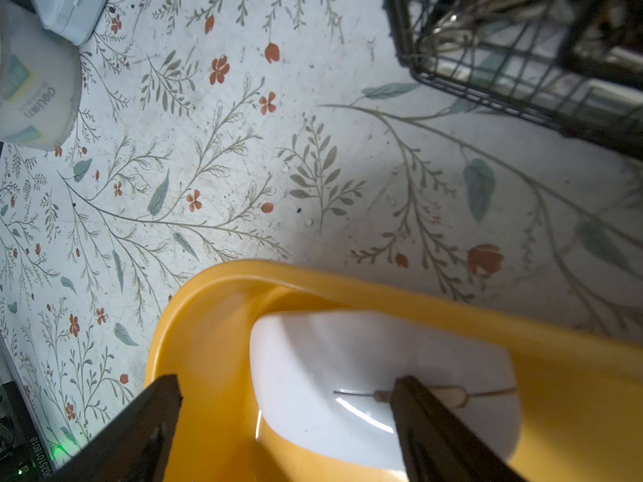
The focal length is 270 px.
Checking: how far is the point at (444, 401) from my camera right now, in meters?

Close to 0.095 meters.

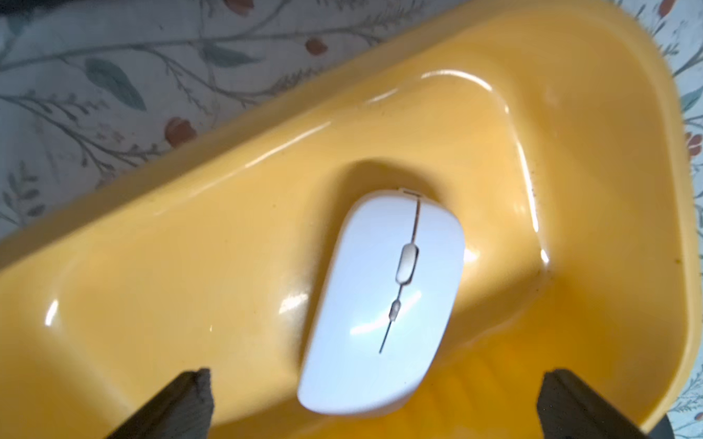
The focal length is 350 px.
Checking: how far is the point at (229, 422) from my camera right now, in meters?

Close to 0.184 meters.

